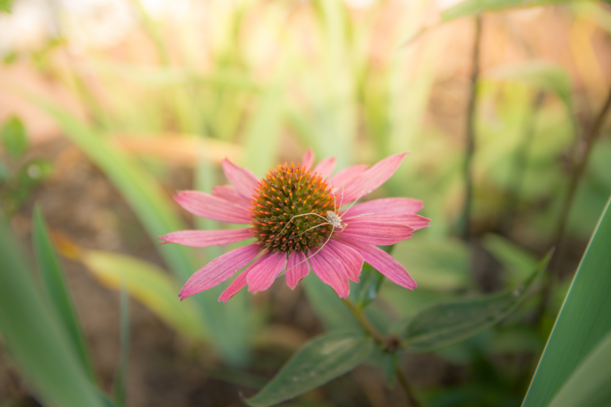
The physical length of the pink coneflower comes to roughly 92 mm.
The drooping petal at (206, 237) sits 134 mm from the camera.
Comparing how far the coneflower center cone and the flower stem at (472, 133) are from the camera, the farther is the flower stem.
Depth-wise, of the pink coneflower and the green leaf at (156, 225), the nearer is the pink coneflower.
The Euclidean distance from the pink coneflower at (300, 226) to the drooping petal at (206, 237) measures 32 mm.
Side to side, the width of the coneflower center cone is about 30 mm.
